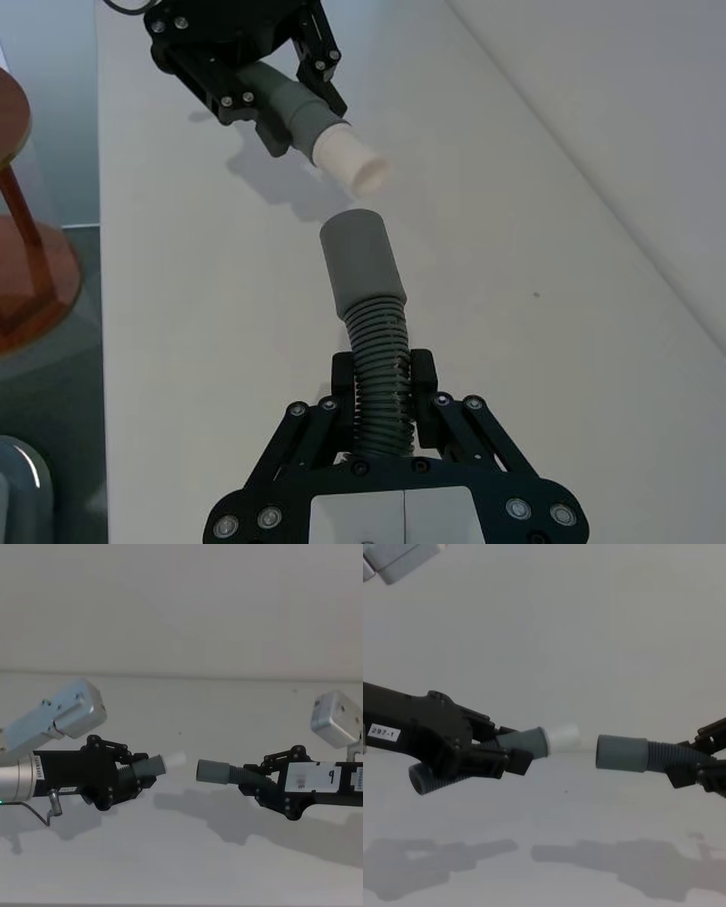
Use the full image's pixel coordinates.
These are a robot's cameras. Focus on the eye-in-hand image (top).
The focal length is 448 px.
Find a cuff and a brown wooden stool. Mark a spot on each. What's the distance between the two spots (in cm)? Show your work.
Cuff: at (357, 264), depth ≈ 16.3 cm
Brown wooden stool: at (28, 216), depth ≈ 102.9 cm
Difference in the image plane ≈ 79.2 cm
Depth difference = 102.9 - 16.3 = 86.6 cm
Total distance = √(difference in the image plane² + depth difference²) = √(79.2² + 86.6²) = 117.4 cm
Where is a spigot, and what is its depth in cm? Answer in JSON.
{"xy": [353, 162], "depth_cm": 19.9}
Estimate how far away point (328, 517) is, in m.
0.096
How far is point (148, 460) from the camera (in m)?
0.232
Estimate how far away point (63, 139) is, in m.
1.052
